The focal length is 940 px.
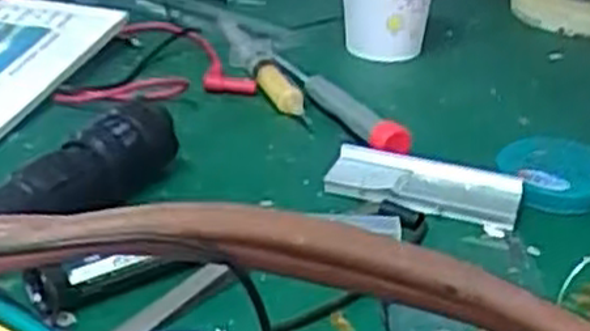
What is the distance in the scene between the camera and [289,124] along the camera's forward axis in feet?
1.79

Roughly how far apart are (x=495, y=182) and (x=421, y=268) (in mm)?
210

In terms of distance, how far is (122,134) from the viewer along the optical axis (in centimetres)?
46.7

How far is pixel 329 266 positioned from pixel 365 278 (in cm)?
1.2

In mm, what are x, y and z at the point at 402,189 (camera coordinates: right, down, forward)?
(54, 12, 468)

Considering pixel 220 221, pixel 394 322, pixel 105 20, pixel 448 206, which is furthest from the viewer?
pixel 105 20

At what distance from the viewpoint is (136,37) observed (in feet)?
2.20

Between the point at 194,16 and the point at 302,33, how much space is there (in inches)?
3.38

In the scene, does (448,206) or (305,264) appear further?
(448,206)

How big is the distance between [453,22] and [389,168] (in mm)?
273

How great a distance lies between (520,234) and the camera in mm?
454

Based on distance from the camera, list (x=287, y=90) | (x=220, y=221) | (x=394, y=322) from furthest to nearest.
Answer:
(x=287, y=90), (x=394, y=322), (x=220, y=221)

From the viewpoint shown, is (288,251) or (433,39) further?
(433,39)

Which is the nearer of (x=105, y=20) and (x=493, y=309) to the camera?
(x=493, y=309)

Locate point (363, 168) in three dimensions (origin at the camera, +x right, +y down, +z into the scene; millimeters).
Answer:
(35, 1, 479)

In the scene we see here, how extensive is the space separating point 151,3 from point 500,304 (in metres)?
0.54

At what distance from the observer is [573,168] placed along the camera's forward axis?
497mm

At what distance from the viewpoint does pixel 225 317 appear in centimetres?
38.4

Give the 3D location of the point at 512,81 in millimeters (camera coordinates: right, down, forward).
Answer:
(150, -58, 641)

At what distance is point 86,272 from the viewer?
0.39 meters

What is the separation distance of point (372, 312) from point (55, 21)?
360 millimetres

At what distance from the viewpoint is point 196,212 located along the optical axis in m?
0.26

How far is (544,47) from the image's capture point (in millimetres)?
688
